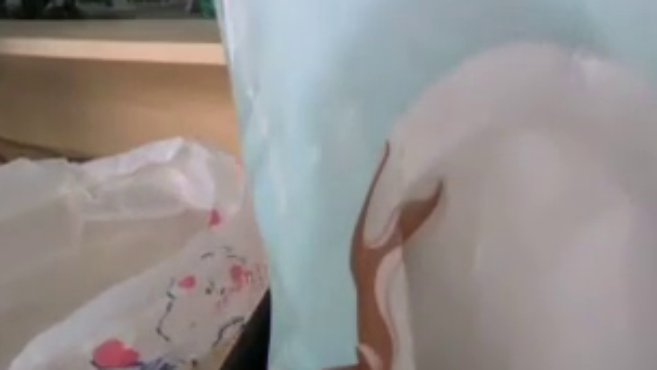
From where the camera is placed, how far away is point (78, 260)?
56.5 cm

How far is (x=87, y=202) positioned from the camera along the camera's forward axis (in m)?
0.565

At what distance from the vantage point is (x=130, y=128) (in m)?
0.922

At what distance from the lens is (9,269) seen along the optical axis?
1.824 ft

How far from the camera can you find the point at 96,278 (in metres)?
0.550

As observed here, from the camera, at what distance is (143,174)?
0.553 metres

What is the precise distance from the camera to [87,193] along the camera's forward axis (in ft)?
1.849

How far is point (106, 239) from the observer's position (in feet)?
1.860

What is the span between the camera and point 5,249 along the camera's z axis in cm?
55.4
